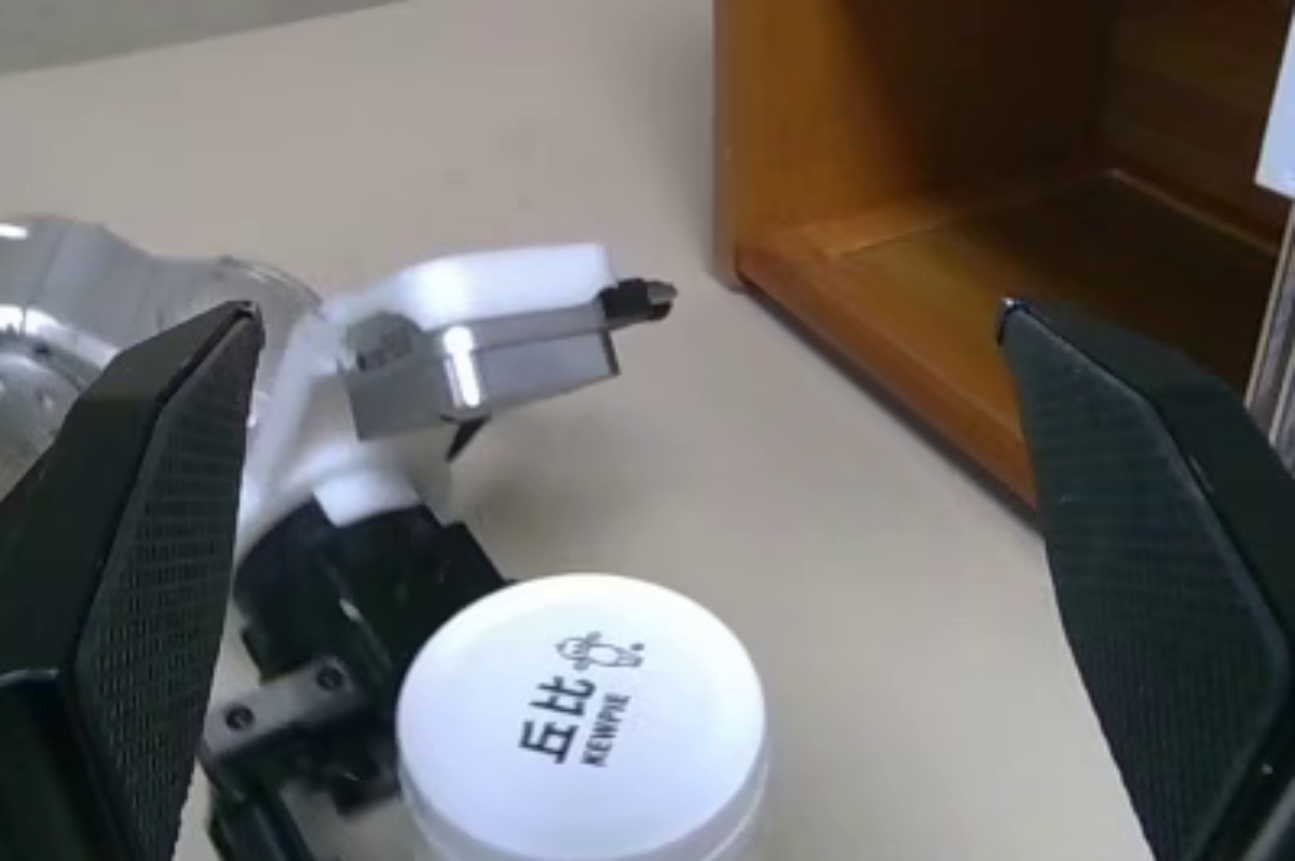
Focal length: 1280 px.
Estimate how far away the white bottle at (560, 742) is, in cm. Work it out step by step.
Actual size: about 5.3 cm
Edge pixels: (399, 742), (765, 742)
Apparent size = 765 - 399 = 366 px
Depth = focal length * actual size / apparent size = 1280 * 5.3 / 366 = 18.5 cm
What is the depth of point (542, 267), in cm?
22.7
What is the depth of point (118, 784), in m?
0.073
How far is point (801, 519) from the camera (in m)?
0.366
